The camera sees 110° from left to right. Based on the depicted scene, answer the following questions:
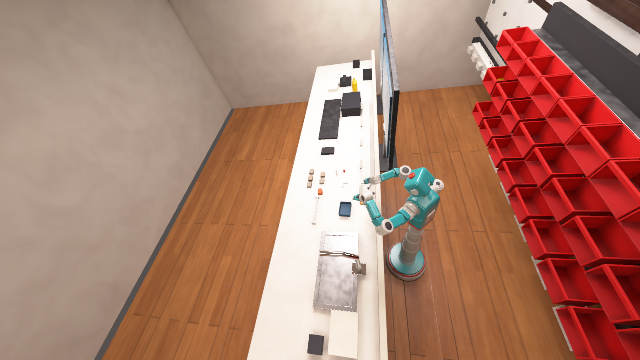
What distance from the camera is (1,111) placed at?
1906 millimetres

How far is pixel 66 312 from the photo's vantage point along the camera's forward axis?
90.01 inches

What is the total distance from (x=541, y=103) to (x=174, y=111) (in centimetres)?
429.5

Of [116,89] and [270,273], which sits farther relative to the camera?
[116,89]

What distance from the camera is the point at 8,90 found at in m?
1.95

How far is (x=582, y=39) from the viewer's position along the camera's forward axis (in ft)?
4.45

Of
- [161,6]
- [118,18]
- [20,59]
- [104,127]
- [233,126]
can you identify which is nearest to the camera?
[20,59]

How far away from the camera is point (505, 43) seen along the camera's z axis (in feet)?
5.80

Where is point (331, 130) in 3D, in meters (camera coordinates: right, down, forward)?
(0.132, -0.566, 2.604)

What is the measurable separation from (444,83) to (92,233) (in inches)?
214.94

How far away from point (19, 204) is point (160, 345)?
1.88 metres

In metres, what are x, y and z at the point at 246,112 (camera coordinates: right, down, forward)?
(-1.565, -1.438, 4.849)

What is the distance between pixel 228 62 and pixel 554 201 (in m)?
4.76

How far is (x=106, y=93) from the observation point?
266.8cm

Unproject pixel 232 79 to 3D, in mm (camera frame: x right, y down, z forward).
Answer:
(-1714, -1969, 4461)

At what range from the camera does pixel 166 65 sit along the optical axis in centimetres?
346.2

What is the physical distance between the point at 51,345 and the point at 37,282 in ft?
2.12

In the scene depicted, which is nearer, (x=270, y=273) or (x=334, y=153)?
(x=270, y=273)

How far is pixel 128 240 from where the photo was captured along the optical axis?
2.88 meters

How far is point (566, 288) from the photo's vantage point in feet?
4.29

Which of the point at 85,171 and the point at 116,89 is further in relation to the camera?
the point at 116,89

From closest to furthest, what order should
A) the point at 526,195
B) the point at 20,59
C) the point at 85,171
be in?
the point at 526,195 < the point at 20,59 < the point at 85,171

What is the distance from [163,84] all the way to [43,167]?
1838 mm
